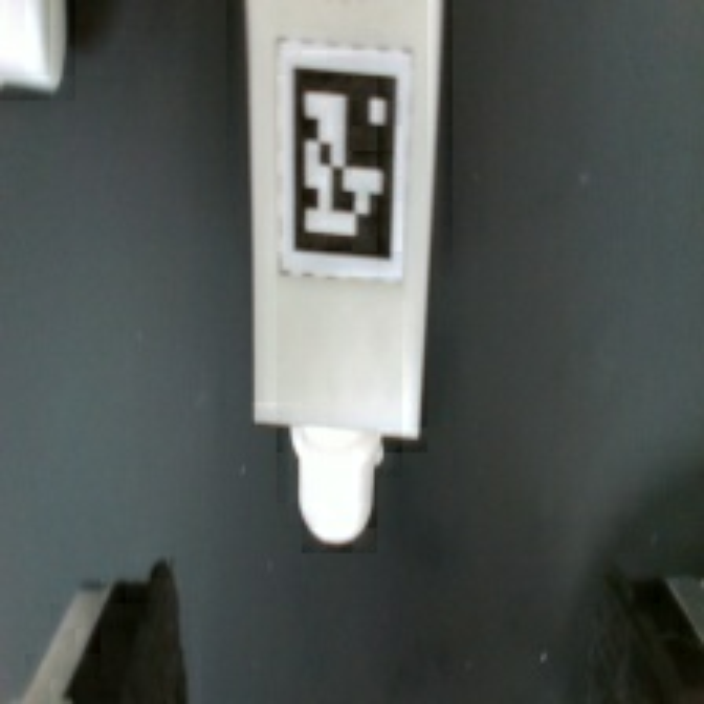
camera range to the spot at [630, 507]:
150 mm
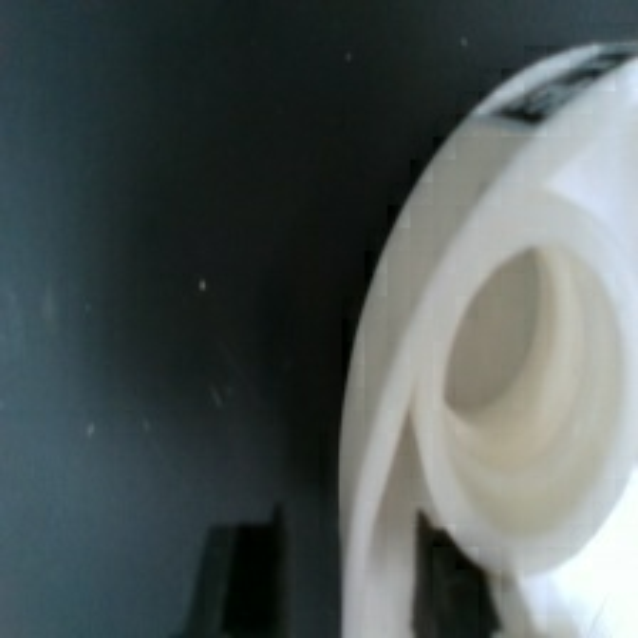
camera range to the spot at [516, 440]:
82 mm
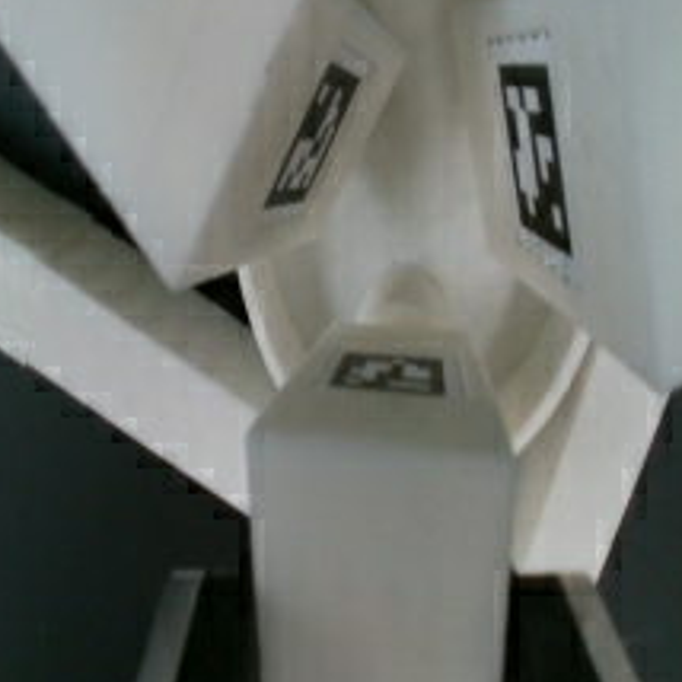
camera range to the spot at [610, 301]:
81 mm
